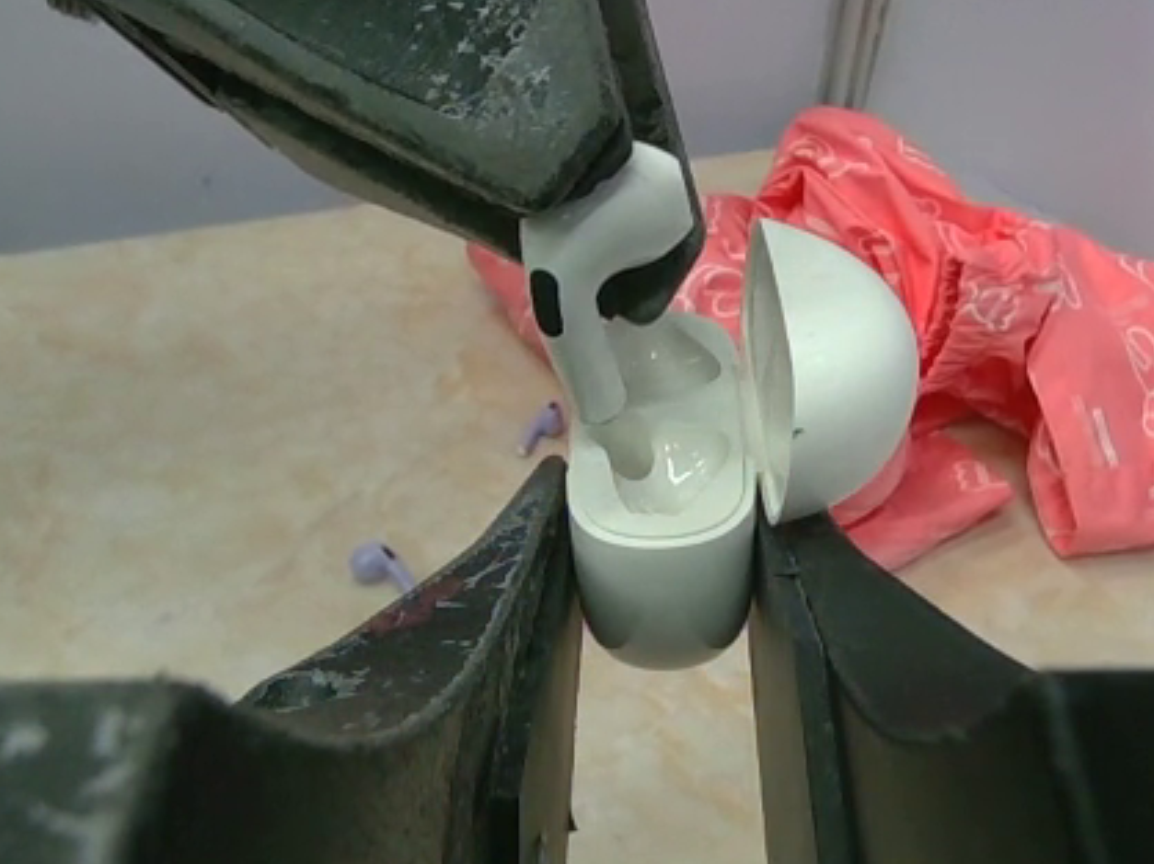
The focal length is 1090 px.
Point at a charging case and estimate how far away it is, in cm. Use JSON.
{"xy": [777, 426], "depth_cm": 11.1}
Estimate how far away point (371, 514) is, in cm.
46.8
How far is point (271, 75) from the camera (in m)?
0.106
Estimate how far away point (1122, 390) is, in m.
0.519
